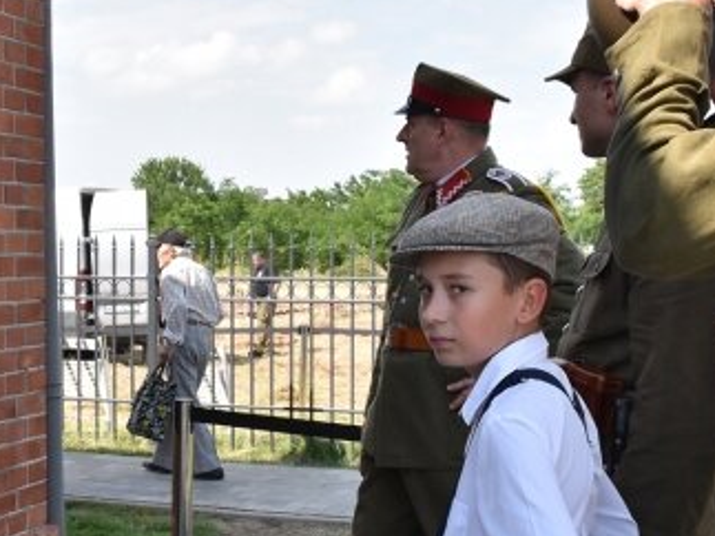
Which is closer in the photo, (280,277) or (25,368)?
(25,368)

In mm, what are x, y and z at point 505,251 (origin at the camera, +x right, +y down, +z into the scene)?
(267, -29, 2373)

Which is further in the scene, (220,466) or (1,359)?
(220,466)

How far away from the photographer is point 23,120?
16.2 feet

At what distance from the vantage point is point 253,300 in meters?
11.9

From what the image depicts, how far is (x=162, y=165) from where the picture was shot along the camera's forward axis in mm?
63877

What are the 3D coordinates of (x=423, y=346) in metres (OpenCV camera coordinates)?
(0.21, 0.26, 4.25)

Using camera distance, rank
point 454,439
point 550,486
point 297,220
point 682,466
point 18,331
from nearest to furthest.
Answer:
point 550,486
point 682,466
point 454,439
point 18,331
point 297,220

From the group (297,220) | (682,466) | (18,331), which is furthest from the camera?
(297,220)

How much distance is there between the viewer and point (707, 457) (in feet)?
8.56

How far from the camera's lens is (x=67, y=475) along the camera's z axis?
10012 millimetres

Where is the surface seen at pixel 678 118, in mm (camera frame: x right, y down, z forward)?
(491, -229, 2037)

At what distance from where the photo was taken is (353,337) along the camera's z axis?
11.1 m

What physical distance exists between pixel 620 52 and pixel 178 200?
1969 inches

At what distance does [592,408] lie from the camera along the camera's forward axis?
8.99 ft

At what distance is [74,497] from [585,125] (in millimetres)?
6706

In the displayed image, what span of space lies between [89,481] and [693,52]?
329 inches

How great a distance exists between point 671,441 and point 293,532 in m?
5.79

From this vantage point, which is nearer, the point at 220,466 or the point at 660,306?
the point at 660,306

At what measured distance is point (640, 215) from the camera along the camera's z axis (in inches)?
79.5

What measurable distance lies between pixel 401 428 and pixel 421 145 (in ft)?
3.12

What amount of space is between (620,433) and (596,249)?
0.47m

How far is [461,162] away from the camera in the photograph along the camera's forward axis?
4.38m
